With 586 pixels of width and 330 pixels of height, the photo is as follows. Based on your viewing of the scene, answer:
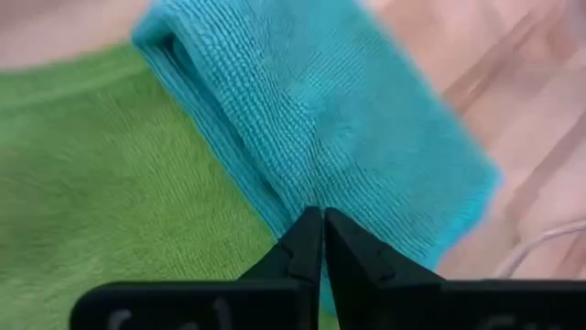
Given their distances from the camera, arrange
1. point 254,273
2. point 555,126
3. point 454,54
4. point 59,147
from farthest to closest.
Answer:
point 555,126, point 454,54, point 59,147, point 254,273

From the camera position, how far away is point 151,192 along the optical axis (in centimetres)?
14.8

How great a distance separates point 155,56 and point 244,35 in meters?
0.044

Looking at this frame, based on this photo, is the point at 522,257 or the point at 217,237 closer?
the point at 217,237

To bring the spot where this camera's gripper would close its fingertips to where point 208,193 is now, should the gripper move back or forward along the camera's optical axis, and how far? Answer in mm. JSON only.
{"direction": "forward", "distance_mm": 46}

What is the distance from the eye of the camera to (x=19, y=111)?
0.132m

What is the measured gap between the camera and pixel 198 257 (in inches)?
6.10

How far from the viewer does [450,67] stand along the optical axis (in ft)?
0.701

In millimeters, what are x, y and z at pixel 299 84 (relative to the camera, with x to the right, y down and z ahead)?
(2, -36, 127)

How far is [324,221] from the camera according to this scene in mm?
95

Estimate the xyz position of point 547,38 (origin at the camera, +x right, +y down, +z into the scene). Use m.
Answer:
(0.208, -0.107, 0.243)

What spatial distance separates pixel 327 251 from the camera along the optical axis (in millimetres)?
92

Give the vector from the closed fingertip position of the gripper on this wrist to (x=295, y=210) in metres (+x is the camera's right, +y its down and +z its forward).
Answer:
(-0.010, -0.002, 0.012)

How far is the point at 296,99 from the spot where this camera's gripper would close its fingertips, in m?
0.051

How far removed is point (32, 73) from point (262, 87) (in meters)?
0.114

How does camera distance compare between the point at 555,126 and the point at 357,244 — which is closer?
the point at 357,244

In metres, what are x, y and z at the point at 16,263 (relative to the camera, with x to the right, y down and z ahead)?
(-0.126, 0.043, 0.133)

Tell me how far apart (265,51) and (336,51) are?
37mm

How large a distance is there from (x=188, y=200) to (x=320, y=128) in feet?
0.258

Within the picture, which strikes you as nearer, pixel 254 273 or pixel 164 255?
pixel 254 273

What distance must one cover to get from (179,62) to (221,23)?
29mm

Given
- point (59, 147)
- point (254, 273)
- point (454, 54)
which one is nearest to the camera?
point (254, 273)

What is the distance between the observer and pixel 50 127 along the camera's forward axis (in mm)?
135

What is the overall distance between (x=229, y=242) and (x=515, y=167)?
223 mm

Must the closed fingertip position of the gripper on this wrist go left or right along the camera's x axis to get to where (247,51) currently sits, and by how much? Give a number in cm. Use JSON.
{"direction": "left", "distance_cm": 2.9}

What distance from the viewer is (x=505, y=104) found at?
0.229 m

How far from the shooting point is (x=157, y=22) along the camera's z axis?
0.388ft
